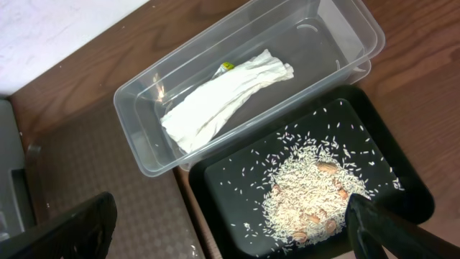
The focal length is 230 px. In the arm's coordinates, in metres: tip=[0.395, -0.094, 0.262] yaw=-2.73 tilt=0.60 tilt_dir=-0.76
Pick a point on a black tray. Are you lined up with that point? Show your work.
Black tray: at (226, 207)
Going straight down, the gripper lands at: (274, 173)
Gap right in the image ≈ -0.075 m
Gap up in the image ≈ -0.055 m
Image right, in the arm's axes = (cos(yaw), sin(yaw)) = (cos(-2.73), sin(-2.73)) = (-0.916, -0.400)
Image up, in the arm's axes = (-sin(yaw), cos(yaw)) = (0.400, -0.916)
Move = gap right × image right + gap up × image up = -0.075 × (-0.916, -0.400) + (-0.055) × (0.400, -0.916) = (0.047, 0.080) m
Goal = tip + move = (0.395, -0.094) + (0.047, 0.080) = (0.442, -0.014) m
Length of the move = √(0.047² + 0.080²) = 0.093 m
Lined up (within 0.02 m)? 0.093 ≥ 0.02, so no
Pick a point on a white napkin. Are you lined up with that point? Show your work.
White napkin: at (194, 121)
Going straight down, the gripper lands at: (274, 173)
Gap right in the image ≈ -0.114 m
Gap up in the image ≈ 0.075 m
Image right, in the arm's axes = (cos(yaw), sin(yaw)) = (cos(-2.73), sin(-2.73)) = (-0.916, -0.400)
Image up, in the arm's axes = (-sin(yaw), cos(yaw)) = (0.400, -0.916)
Move = gap right × image right + gap up × image up = -0.114 × (-0.916, -0.400) + 0.075 × (0.400, -0.916) = (0.134, -0.023) m
Goal = tip + move = (0.395, -0.094) + (0.134, -0.023) = (0.529, -0.117) m
Length of the move = √(0.134² + (-0.023)²) = 0.136 m
Lined up (within 0.02 m)? 0.136 ≥ 0.02, so no
